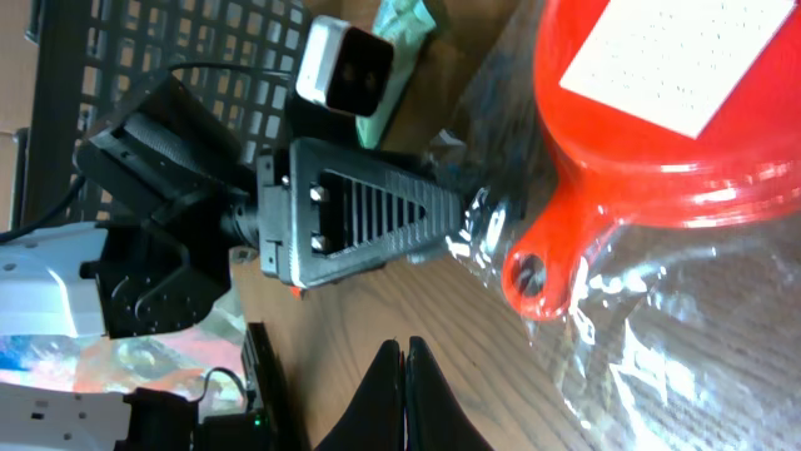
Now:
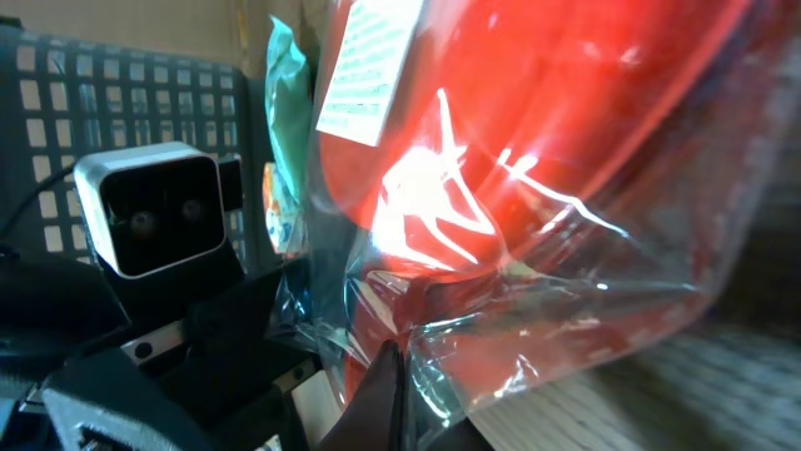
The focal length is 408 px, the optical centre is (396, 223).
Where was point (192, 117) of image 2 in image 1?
[255, 41]
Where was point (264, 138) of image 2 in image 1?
hidden
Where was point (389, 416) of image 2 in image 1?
on the gripper
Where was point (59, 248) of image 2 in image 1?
[92, 130]
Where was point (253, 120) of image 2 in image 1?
hidden
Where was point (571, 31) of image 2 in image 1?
out of view
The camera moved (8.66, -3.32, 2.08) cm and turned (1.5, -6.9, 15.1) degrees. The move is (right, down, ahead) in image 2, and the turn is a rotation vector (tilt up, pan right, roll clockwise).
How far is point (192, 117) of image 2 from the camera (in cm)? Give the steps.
In image 1: (255, 41)
Lens distortion: small
With the camera's turn undone = (255, 41) rotated by (-1.5, 6.9, -15.1) degrees = (270, 95)
Shift in x = 270 - 192 = 78 px
Pixels from centre = 270 - 396 = -126 px
Depth = (focal length × move right - pixels from centre × move ahead) / shift = (408 × 8.66 - (-126) × 2.08) / 78 = (3533.28 - (-262.08)) / 78 = 3795.36 / 78 = 48.7 cm
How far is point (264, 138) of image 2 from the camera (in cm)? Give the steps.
In image 1: hidden, so can't triangulate
Depth by eye ≈ 49.1 cm
